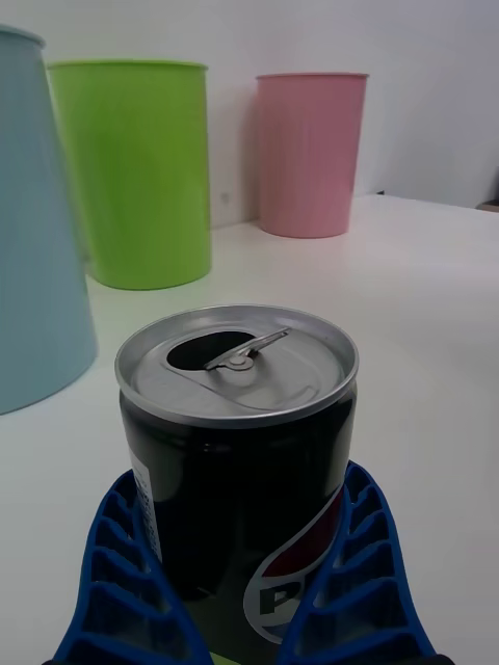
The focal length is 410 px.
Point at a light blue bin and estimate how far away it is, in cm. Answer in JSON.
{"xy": [46, 324], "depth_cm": 27.8}
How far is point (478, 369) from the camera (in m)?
0.320
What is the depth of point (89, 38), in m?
0.467
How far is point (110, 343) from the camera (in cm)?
36.4
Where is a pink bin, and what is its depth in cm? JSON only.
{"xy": [309, 139], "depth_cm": 57.1}
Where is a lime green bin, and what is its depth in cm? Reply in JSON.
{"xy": [137, 153], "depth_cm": 39.6}
